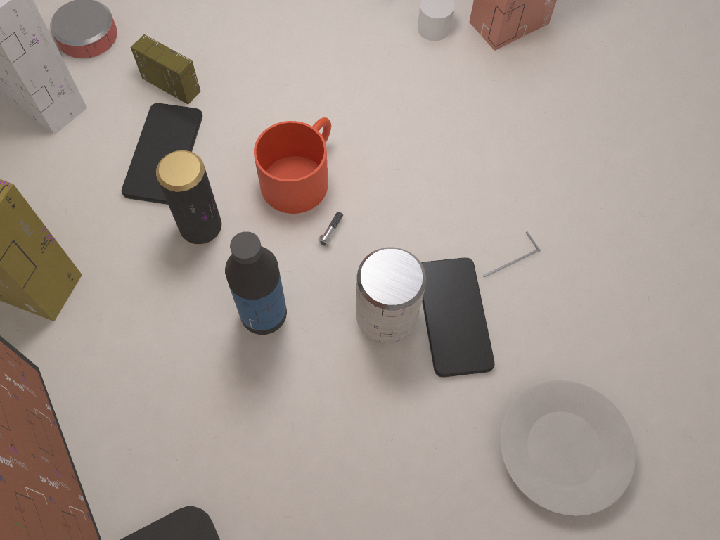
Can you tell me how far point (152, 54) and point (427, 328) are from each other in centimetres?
50.5

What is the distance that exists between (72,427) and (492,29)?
0.751 m

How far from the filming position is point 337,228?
3.096 feet

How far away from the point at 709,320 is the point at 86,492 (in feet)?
2.425

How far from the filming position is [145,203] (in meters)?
0.955

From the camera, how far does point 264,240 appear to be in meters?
0.934

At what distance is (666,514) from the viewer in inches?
31.51

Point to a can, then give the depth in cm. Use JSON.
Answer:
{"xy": [189, 196], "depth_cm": 82.6}

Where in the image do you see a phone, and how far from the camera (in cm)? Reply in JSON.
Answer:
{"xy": [155, 144], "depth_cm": 98.4}

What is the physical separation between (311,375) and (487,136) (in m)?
0.405

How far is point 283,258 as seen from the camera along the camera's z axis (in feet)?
3.032

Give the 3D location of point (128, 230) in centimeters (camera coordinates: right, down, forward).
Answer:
(-29.0, -5.0, 93.8)

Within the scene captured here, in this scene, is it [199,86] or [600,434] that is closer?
[600,434]

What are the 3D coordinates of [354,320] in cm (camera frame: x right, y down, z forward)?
(-0.7, 6.1, 89.0)

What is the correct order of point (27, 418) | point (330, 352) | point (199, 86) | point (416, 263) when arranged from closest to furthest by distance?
1. point (27, 418)
2. point (416, 263)
3. point (330, 352)
4. point (199, 86)

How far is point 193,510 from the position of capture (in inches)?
30.91

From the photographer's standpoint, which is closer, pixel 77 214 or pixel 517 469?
pixel 517 469

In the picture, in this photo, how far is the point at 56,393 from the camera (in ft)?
2.779

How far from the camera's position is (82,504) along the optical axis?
25.79 inches
